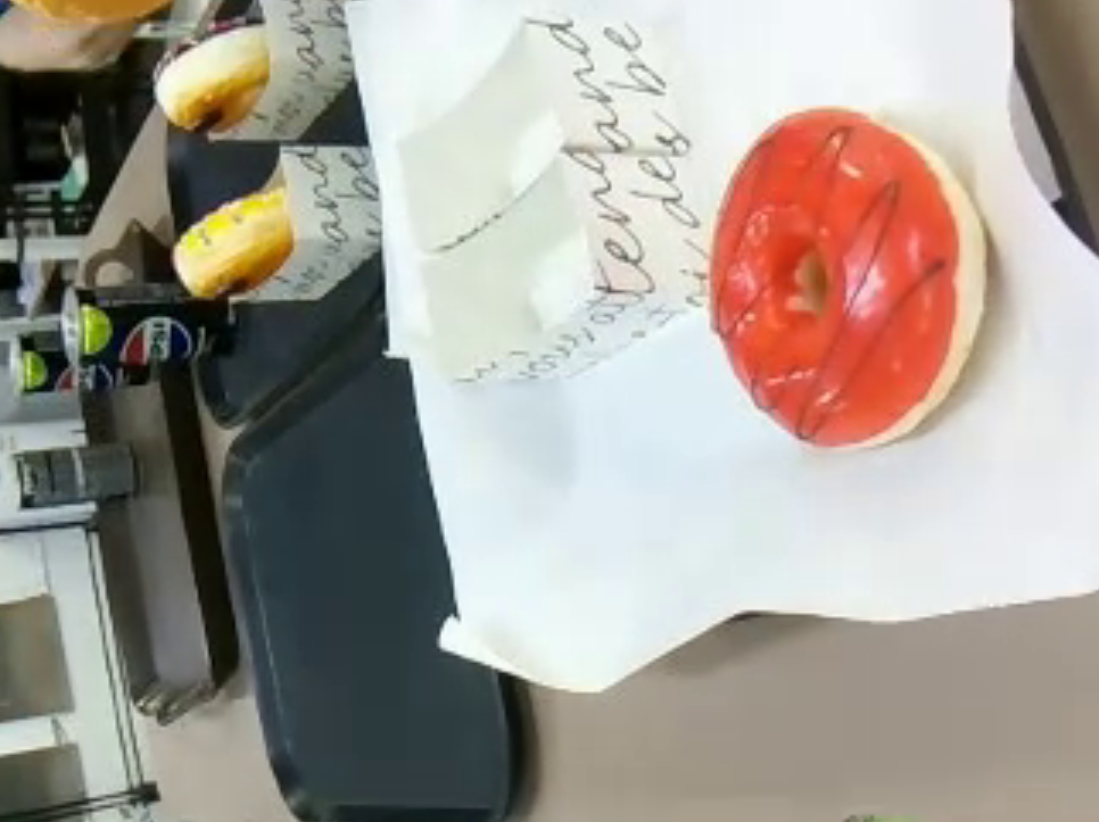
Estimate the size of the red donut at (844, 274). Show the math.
Physical size ≈ 9.3 cm
Edges: (848, 110), (848, 448)
Apparent size = 448 − 110 = 338 px
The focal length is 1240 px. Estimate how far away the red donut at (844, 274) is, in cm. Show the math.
Depth = focal length × physical size / apparent size = 1240 × 9.3 / 338 = 34.1 cm
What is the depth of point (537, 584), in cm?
48.0
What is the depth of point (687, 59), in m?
0.406
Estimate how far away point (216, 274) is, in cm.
62.1
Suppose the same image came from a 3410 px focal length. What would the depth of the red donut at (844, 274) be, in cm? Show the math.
Depth = focal length × physical size / apparent size = 3410 × 9.3 / 338 = 93.8 cm
